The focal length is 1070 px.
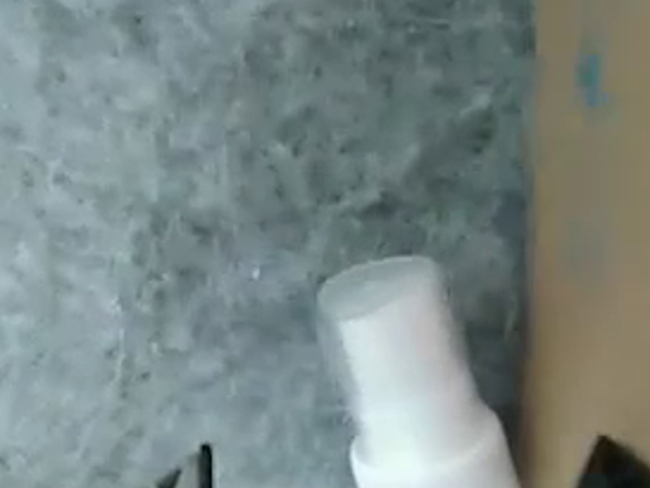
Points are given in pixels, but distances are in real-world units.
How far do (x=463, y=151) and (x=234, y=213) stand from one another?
33mm

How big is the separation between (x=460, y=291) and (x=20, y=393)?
64 mm

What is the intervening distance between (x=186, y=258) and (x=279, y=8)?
0.036 metres

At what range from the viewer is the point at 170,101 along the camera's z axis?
0.147 meters

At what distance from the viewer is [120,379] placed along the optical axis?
0.152 metres

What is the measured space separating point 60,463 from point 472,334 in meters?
0.062

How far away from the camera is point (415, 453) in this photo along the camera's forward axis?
14.3cm

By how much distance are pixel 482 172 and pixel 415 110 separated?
0.041ft

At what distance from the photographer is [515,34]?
14.8 cm

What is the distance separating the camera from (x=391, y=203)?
0.150 meters

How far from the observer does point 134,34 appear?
5.75 inches

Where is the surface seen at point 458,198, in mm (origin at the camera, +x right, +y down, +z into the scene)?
(19, -6, 150)

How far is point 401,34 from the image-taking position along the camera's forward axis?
0.483ft

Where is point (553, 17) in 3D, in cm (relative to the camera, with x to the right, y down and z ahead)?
(3.0, -2.9, 14.4)

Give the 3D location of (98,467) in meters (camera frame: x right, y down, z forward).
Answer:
(-0.033, 0.032, 0.154)

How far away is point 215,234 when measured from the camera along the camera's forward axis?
150mm

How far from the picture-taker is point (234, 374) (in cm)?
15.3
